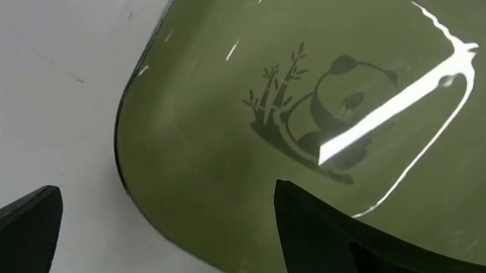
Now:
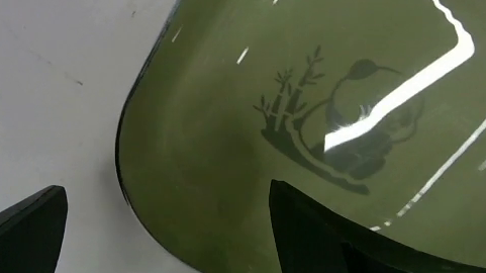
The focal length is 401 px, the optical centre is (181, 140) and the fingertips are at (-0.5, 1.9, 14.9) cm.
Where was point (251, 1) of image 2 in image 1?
[237, 2]
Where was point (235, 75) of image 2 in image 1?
[225, 71]
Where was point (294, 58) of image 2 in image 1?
[279, 54]
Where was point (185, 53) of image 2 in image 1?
[177, 52]
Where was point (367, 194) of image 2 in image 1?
[351, 183]
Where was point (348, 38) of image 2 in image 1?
[329, 36]
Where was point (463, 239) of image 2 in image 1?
[438, 224]
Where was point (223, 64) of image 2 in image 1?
[213, 62]
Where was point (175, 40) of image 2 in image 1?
[167, 40]
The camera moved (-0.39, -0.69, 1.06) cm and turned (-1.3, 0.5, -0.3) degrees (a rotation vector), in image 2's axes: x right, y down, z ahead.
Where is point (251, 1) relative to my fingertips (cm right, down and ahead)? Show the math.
Match in image 1: (237, 2)
Lens distortion: small
With the camera's turn undone = (237, 2) rotated by (1.3, -0.5, 0.3) degrees = (235, -8)
Disparity in x = 235 - 251 = -16 px
Pixels from centre = 235 - 181 = 54 px
Depth = (focal length × move right - pixels from centre × move ahead) / disparity = (401 × (-0.39) - 54 × 1.06) / (-16) = (-156.39 - 57.24) / (-16) = -213.63 / (-16) = 13.4 cm
Right of the camera = (x - centre x) × depth / focal length = (251 - 181) × 13.4 / 401 = 2.3 cm
Down from the camera = (y - centre y) × depth / focal length = (1 - 140) × 13.4 / 401 = -4.6 cm
From the fingertips = (right, down, depth) - fingertips = (2.3, -4.6, 13.4) - (-0.5, 1.9, 14.9) = (2.8, -6.5, -1.5) cm
Would closing now pinch that exact spot? no
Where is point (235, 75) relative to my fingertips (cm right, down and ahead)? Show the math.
Match in image 1: (225, 71)
Lens distortion: small
With the camera's turn undone = (225, 71) rotated by (1.3, -0.5, 0.3) degrees = (222, 62)
Disparity in x = 222 - 235 = -13 px
Pixels from centre = 222 - 181 = 41 px
Depth = (focal length × move right - pixels from centre × move ahead) / disparity = (401 × (-0.39) - 41 × 1.06) / (-13) = (-156.39 - 43.46) / (-13) = -199.85 / (-13) = 15.4 cm
Right of the camera = (x - centre x) × depth / focal length = (235 - 181) × 15.4 / 401 = 2.1 cm
Down from the camera = (y - centre y) × depth / focal length = (75 - 140) × 15.4 / 401 = -2.5 cm
From the fingertips = (right, down, depth) - fingertips = (2.1, -2.5, 15.4) - (-0.5, 1.9, 14.9) = (2.6, -4.4, 0.5) cm
Would closing now pinch that exact spot? no
